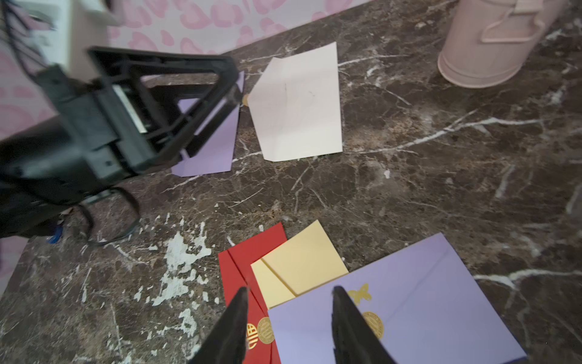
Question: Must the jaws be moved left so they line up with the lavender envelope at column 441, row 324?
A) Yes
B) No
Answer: B)

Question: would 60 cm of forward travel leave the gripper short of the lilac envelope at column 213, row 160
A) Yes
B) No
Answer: B)

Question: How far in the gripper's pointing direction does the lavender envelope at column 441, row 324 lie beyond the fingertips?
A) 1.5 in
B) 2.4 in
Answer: B)

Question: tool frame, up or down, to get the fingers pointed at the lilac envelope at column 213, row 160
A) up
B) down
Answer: B)

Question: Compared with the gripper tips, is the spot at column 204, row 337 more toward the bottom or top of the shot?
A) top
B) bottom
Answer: B)

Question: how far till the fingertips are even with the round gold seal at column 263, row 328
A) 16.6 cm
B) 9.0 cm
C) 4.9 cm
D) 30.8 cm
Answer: B)

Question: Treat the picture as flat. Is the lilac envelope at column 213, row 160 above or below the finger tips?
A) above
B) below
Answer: A)

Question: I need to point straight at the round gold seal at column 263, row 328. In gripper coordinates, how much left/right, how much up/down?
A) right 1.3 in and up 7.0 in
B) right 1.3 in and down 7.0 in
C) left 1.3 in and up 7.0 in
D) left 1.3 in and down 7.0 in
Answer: D)

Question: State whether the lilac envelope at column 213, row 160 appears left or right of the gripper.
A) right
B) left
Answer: B)

